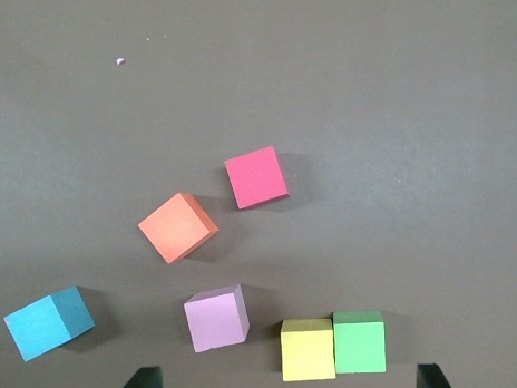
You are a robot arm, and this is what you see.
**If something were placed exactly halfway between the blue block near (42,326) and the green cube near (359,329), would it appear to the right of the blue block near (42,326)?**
Yes.

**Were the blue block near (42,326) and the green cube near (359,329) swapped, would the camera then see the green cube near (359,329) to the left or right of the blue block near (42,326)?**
Left.

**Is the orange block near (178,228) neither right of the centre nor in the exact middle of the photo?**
Yes.

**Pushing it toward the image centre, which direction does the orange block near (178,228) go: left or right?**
Right.

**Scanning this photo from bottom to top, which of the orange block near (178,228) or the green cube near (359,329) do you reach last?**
The orange block.

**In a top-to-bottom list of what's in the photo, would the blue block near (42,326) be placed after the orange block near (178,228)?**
Yes.

